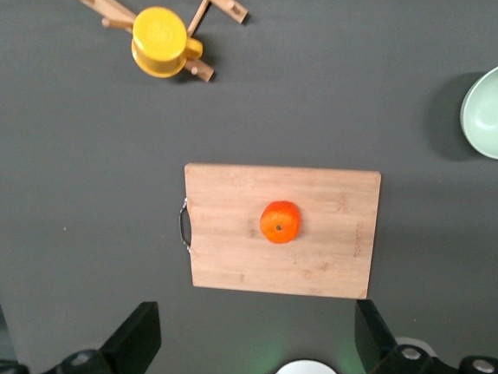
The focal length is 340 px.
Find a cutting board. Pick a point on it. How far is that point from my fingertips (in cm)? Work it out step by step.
Where the fingertips would meet: pixel (258, 322), depth ≈ 16.4 cm
Cutting board: pixel (326, 261), depth ≈ 60.2 cm
Forward = object depth − fingertip depth = 60.2 − 16.4 = 43.8 cm
Right of the fingertips ≈ 9.3 cm
Down from the fingertips ≈ 5.6 cm
Straight-line distance = √(forward² + right² + down²) = √(43.8² + 9.3² + 5.6²) = 45.1 cm
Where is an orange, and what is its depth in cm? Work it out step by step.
Location: (280, 219)
Edge pixels: (280, 200), (280, 242)
Apparent span = 242 − 200 = 42 px
Physical span ≈ 6.8 cm
Distance from the camera = focal length × physical span ÷ apparent span = 340 × 6.8 ÷ 42 = 55.0 cm
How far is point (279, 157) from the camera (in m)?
0.568
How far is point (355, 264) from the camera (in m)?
0.598
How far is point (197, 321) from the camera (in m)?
0.683
